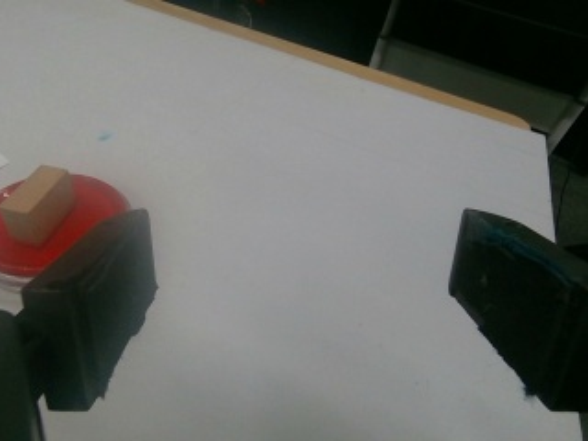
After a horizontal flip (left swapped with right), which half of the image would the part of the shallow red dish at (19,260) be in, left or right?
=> right
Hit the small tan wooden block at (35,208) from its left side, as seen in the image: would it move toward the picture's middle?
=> yes
